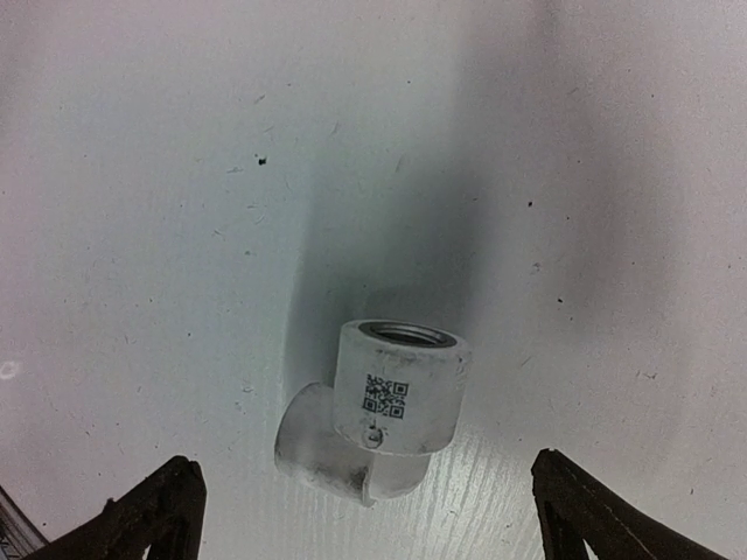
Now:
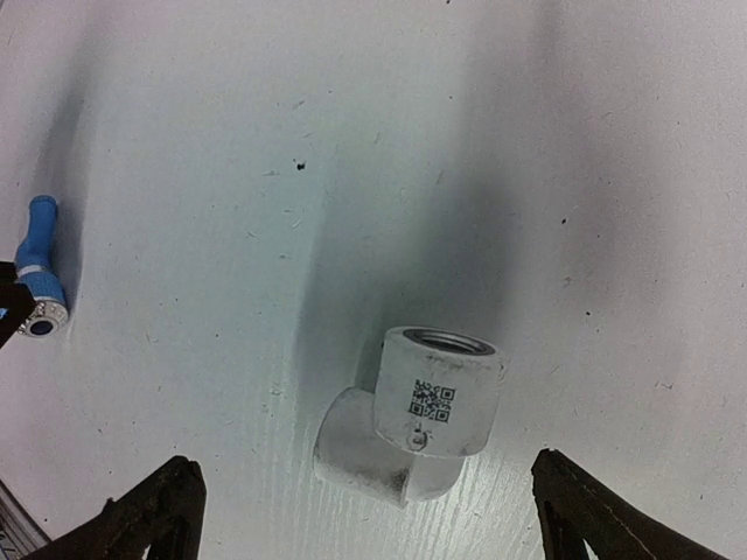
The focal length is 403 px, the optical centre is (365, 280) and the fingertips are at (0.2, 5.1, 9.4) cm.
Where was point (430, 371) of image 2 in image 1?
[381, 366]
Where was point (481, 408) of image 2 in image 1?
[439, 404]
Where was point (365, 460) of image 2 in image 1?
[325, 457]
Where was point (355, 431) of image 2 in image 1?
[314, 427]
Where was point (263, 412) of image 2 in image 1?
[236, 410]
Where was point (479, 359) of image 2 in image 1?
[433, 352]
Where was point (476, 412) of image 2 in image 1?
[434, 407]
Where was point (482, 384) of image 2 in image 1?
[438, 378]
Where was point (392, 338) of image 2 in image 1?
[345, 332]
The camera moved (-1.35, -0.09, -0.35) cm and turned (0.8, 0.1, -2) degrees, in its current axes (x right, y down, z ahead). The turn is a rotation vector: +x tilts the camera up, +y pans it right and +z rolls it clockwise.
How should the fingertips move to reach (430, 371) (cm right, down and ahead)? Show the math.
In image 1: (381, 366)
Lens distortion: small
Corrected for the turn = (381, 366) rotated by (-0.8, -0.1, 2) degrees = (377, 372)
Disparity in x = 377 - 430 = -53 px
Pixels from centre = 377 - 365 = 12 px
Depth = (focal length * move right - pixels from centre * move ahead) / disparity = (403 * (-1.35) - 12 * (-0.35)) / (-53) = (-544.05 - (-4.2)) / (-53) = -539.85 / (-53) = 10.2 cm
Right of the camera = (x - centre x) * depth / focal length = (430 - 365) * 10.2 / 403 = 1.6 cm
Down from the camera = (y - centre y) * depth / focal length = (371 - 280) * 10.2 / 403 = 2.3 cm
From the fingertips = (right, down, depth) - fingertips = (1.6, 2.3, 10.2) - (0.2, 5.1, 9.4) = (1.4, -2.8, 0.8) cm
If I closed now, would that point be between the fingertips? no
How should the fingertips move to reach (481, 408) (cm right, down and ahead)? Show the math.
In image 1: (439, 404)
Lens distortion: too large to triangulate
Depth: about 10.1 cm
Right of the camera: about 3.1 cm
Down from the camera: about 3.4 cm
From the fingertips = (right, down, depth) - fingertips = (3.1, 3.4, 10.1) - (0.2, 5.1, 9.4) = (2.9, -1.7, 0.7) cm
If I closed now, would that point be between the fingertips? maybe
